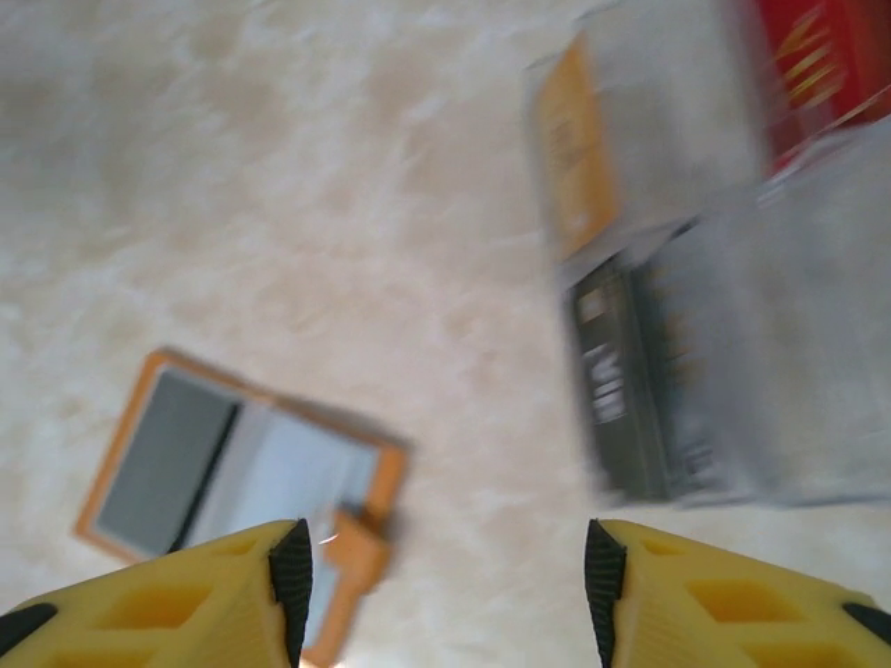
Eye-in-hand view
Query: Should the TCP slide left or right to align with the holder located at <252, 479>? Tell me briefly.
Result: Left for the holder located at <252, 479>.
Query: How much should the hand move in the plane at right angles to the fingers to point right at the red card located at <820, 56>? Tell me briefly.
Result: Just 0.11 m to the right and 0.08 m up.
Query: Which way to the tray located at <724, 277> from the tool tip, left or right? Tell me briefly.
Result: The answer is right.
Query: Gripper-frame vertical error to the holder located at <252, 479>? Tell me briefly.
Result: It's 0.10 m down in the gripper's frame.
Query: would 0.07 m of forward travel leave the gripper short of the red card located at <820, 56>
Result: Yep.
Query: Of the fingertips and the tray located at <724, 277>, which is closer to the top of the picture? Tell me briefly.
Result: The tray located at <724, 277> is nearer the top of the picture than the fingertips.
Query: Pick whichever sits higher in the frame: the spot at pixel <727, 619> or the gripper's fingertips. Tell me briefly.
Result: The gripper's fingertips are higher in the frame.
